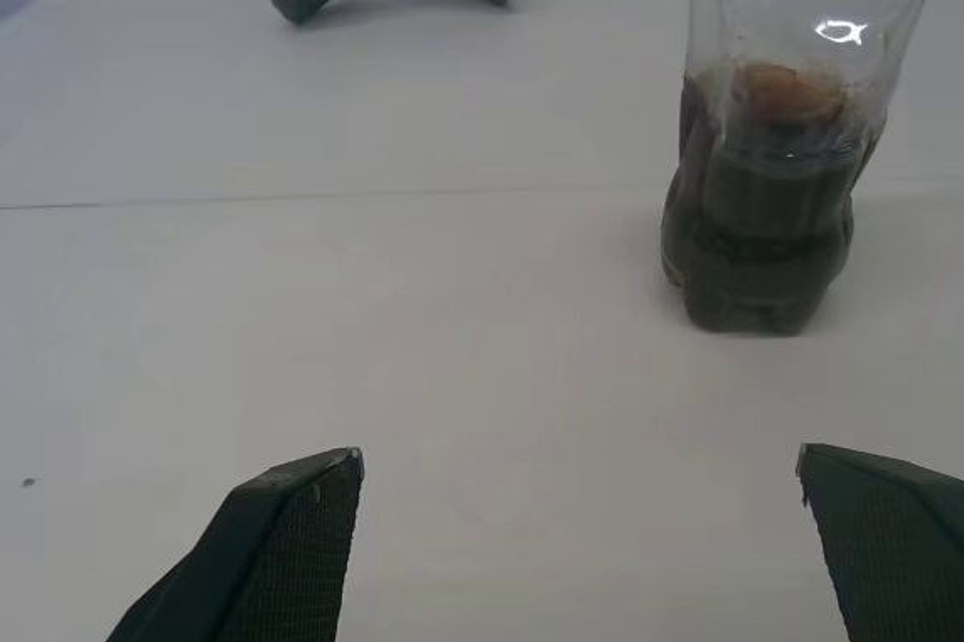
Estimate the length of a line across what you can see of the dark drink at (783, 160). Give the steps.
Real size ≈ 5.5 cm
Endpoints: (679, 147), (863, 170)
Size in the image = √((863 − 679)² + (170 − 147)²) = 185 px
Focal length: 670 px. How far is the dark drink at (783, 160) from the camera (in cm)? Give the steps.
Distance = focal length × real size / size in the image = 670 × 5.5 / 185 = 19.9 cm
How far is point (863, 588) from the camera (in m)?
0.084
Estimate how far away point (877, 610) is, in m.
0.081
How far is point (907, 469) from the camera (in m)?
0.082
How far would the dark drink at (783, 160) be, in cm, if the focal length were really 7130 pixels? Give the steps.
Distance = focal length × real size / size in the image = 7130 × 5.5 / 185 = 212.0 cm
